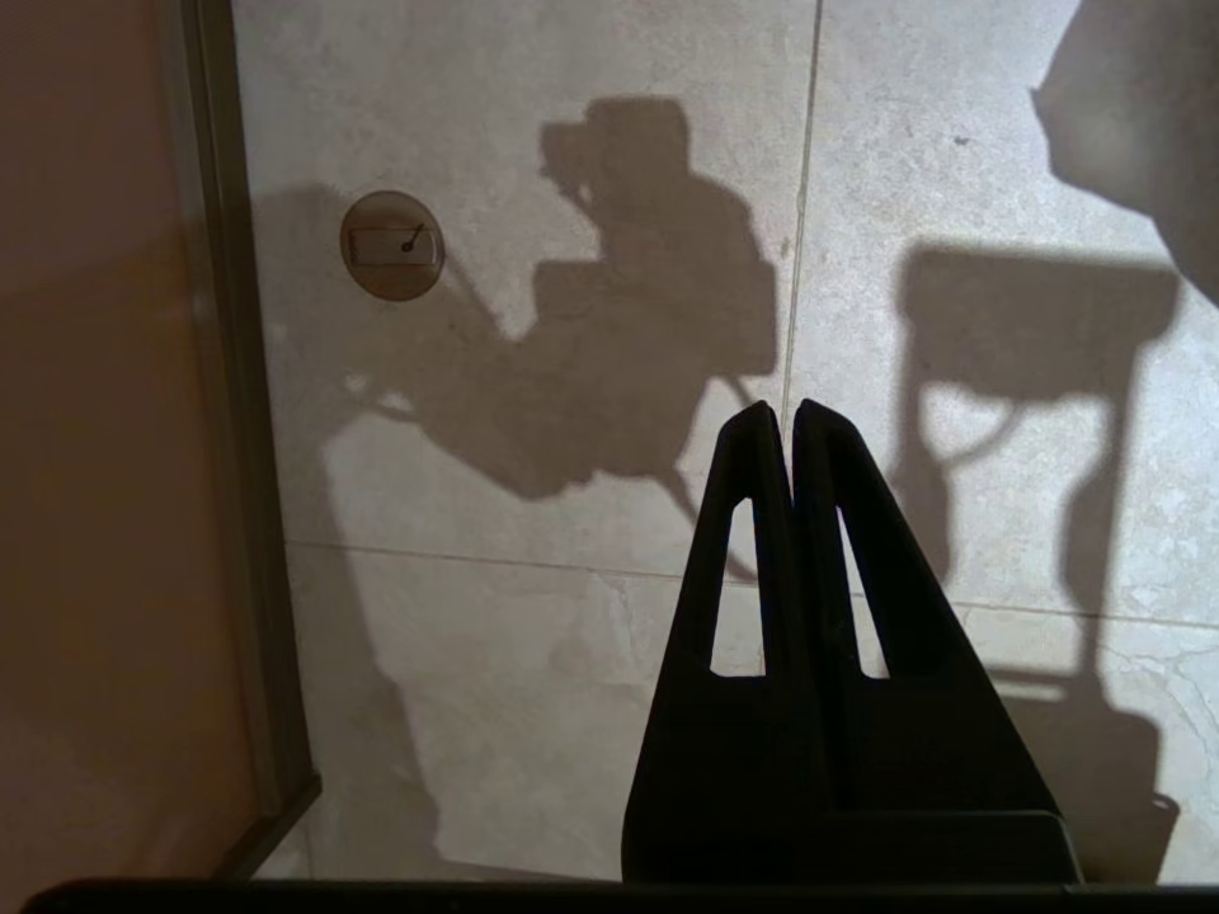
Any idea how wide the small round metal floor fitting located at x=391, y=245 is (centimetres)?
Approximately 5.7 centimetres.

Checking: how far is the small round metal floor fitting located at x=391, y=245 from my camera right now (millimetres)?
Looks like 454 millimetres.

